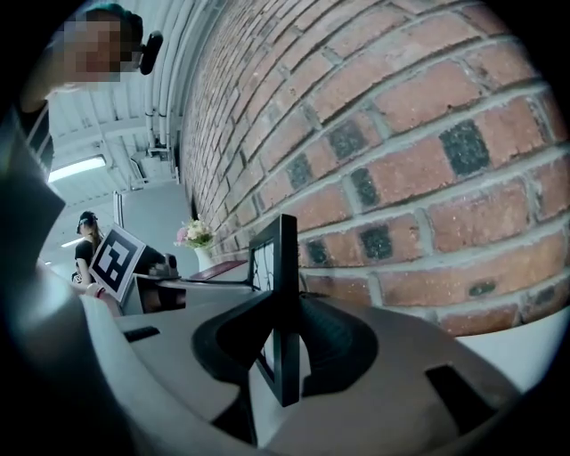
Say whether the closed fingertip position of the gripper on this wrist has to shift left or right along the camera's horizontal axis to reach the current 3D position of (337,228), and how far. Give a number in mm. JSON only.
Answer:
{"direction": "right", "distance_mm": 72}

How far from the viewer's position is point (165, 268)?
132 millimetres

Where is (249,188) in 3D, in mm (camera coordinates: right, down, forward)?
(-79, -80, 288)

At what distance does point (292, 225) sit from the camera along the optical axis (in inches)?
4.37

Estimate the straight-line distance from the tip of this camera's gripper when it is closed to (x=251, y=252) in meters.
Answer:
0.064

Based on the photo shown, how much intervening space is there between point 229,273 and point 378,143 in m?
0.357

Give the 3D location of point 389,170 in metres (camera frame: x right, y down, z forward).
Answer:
(0.099, -0.051, 0.104)

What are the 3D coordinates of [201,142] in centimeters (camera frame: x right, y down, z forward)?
(-41.5, -40.4, 54.1)

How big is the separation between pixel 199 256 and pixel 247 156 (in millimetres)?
457

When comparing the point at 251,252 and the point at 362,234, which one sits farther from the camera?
the point at 251,252

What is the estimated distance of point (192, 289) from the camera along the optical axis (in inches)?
4.32

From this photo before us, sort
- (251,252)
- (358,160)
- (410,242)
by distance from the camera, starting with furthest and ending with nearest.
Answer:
(251,252)
(358,160)
(410,242)

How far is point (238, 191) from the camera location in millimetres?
335

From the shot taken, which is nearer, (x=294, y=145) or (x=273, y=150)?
(x=294, y=145)

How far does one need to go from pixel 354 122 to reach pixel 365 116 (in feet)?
0.043

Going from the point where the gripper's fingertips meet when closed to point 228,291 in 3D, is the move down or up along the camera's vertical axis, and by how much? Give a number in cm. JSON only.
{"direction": "down", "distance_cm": 2.0}

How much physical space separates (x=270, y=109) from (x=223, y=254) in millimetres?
606

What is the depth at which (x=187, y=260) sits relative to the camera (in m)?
0.809

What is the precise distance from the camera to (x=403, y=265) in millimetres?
109

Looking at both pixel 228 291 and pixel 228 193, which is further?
pixel 228 193

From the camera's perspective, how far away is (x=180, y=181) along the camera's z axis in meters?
1.380

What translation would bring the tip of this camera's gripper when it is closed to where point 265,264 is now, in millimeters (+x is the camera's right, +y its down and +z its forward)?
(-12, -14, 22)

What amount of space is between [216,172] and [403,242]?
531 mm

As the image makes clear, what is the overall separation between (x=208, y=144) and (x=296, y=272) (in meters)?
0.597

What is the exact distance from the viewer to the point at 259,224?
291 millimetres

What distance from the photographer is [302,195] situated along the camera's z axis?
0.618 ft

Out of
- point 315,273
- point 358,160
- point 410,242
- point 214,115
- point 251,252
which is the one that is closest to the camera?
point 410,242
